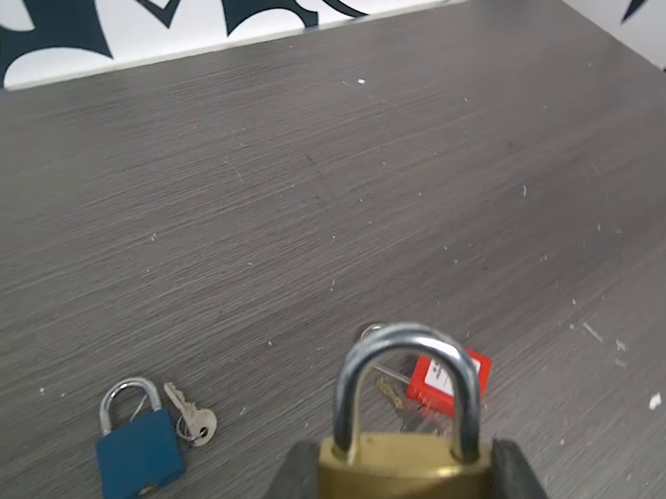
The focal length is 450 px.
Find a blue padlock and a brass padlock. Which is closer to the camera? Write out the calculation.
Blue padlock: at (137, 452), depth ~ 24.4 cm
Brass padlock: at (404, 485), depth ~ 8.7 cm
Comparison: 8.7 < 24.4
Closer to the camera: brass padlock
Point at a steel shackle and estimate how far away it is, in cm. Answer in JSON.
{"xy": [399, 336], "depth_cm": 8.6}
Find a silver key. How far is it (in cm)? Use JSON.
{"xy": [196, 418], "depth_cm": 26.7}
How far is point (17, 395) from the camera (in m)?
0.266
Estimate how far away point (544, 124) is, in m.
0.505
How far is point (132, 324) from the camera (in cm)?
30.1
